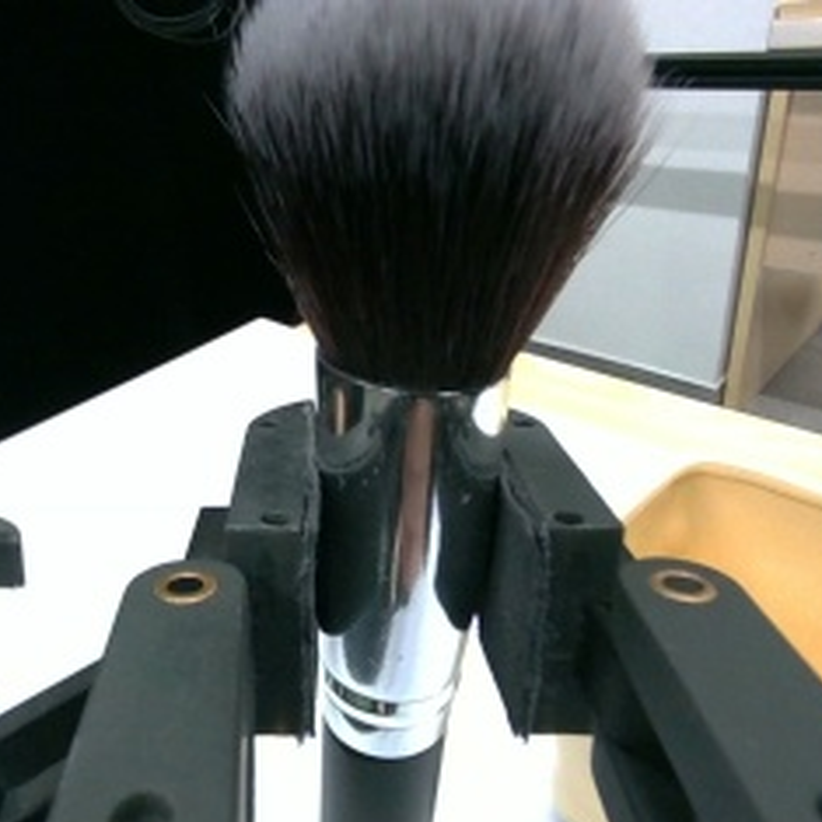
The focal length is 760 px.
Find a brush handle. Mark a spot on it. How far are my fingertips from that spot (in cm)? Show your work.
Where the fingertips would meet: at (387, 463), depth ≈ 11.2 cm
Brush handle: at (376, 792), depth ≈ 11.4 cm
Ahead = object depth - fingertip depth = 11.4 - 11.2 = 0.2 cm
Right of the fingertips ≈ -0.1 cm
Down from the fingertips ≈ 5.0 cm
Distance = sqrt(ahead^2 + right^2 + down^2) = sqrt(0.2^2 + (-0.1)^2 + 5.0^2) = 5.0 cm
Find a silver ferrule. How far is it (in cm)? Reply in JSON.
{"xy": [407, 445], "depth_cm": 8.1}
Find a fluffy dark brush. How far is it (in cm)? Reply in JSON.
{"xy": [435, 117], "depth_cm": 6.4}
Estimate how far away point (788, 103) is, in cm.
118.1
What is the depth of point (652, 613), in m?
0.068
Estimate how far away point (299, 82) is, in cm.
6.7
